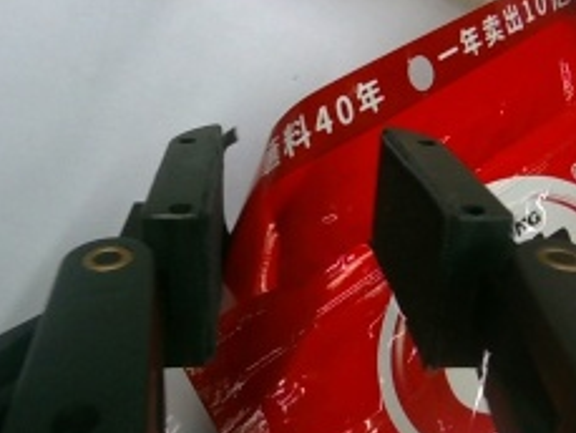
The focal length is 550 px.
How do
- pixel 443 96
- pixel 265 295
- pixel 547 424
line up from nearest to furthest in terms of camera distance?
pixel 547 424
pixel 265 295
pixel 443 96

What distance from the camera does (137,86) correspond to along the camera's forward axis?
0.491 ft

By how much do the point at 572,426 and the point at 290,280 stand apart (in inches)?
2.71

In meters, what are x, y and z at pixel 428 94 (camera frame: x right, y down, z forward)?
(0.035, -0.030, 0.136)

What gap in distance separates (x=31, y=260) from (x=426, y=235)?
9.0 centimetres

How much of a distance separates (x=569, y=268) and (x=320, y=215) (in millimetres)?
57

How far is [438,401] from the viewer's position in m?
0.129

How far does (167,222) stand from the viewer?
7.9 centimetres

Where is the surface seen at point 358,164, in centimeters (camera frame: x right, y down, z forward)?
(1.6, -1.2, 12.8)

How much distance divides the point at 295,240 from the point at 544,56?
8.9 cm

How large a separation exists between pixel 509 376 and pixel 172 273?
4.9 cm

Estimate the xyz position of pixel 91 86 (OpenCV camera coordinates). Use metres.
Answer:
(-0.054, -0.036, 0.146)

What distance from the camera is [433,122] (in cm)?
13.7

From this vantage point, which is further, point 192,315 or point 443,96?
point 443,96

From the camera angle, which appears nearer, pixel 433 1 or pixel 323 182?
pixel 323 182

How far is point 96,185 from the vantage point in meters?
0.136

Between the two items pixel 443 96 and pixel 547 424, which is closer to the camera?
pixel 547 424

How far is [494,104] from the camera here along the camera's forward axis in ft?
0.473

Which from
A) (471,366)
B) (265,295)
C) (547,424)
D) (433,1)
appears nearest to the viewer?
(547,424)

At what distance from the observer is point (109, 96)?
14.6 cm

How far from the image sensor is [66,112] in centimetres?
14.1

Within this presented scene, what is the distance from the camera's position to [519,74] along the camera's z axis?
147 mm

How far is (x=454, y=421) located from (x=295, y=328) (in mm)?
45
